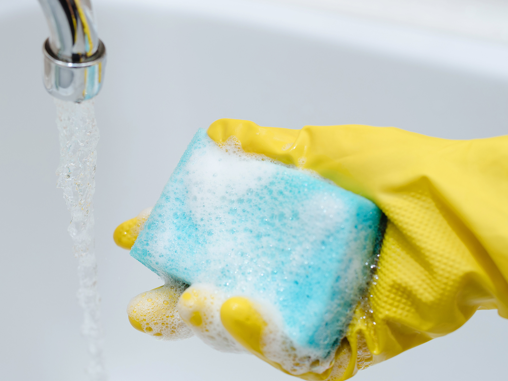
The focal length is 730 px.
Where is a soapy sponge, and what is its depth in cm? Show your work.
Location: (265, 241)
Opposite edges: (164, 190), (365, 290)
Apparent span = sqrt((365 - 164)^2 + (290 - 190)^2) = 225 px
Actual span: about 9.3 cm
Distance = focal length * actual span / apparent span = 730 * 9.3 / 225 = 30.2 cm
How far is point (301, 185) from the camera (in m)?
0.301
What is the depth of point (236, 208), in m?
0.312
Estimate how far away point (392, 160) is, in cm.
29.4
